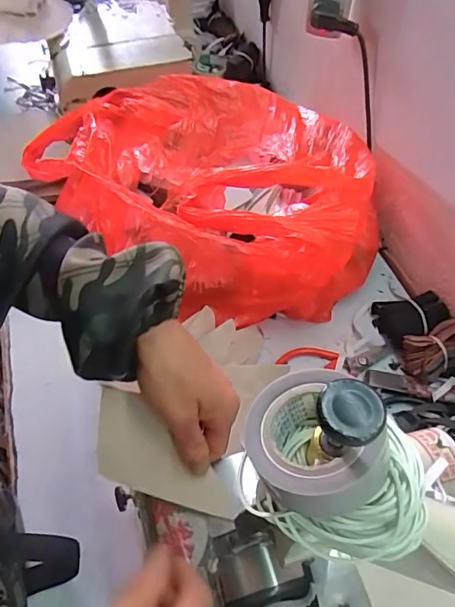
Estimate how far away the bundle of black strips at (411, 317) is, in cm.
59.4
